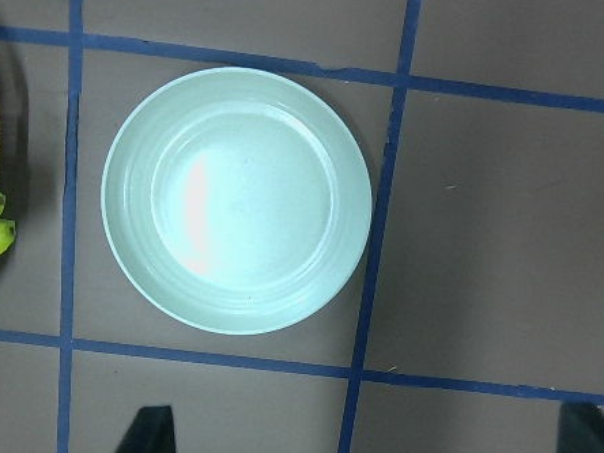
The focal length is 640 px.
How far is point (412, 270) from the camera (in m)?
0.504
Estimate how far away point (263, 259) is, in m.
0.491
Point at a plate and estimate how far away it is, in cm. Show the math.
Pixel: (237, 192)
Endpoints: (140, 104), (332, 297)
Size in the image = √((332 − 140)² + (297 − 104)²) = 272 px
Actual size ≈ 19.7 cm
Distance from the camera = focal length × actual size ÷ size in the image = 640 × 19.7 ÷ 272 = 46.4 cm
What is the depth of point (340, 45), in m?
0.458
